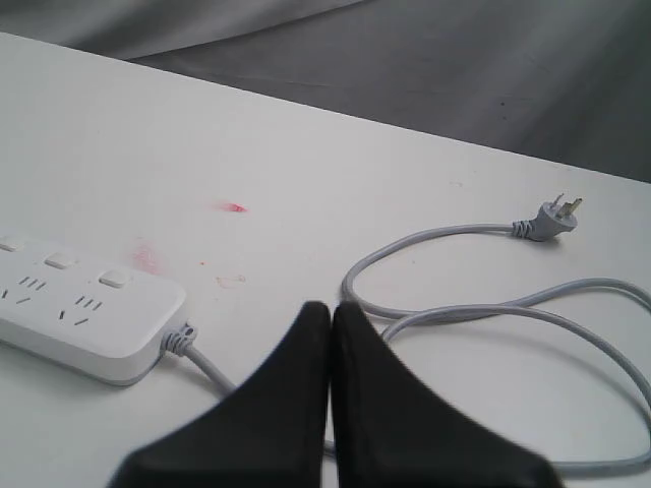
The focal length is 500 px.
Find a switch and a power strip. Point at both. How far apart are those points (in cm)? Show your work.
Switch: pixel (114, 279), depth ≈ 33.0 cm
Power strip: pixel (96, 315), depth ≈ 30.7 cm
Gap across the image ≈ 2.0 cm
Depth gap = 33.0 − 30.7 = 2.3 cm
Straight-line distance = √(gap across the image² + depth gap²) = √(2.0² + 2.3²) = 3.0 cm
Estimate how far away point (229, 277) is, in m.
0.398
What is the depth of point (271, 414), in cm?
6.9
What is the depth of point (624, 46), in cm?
104.7
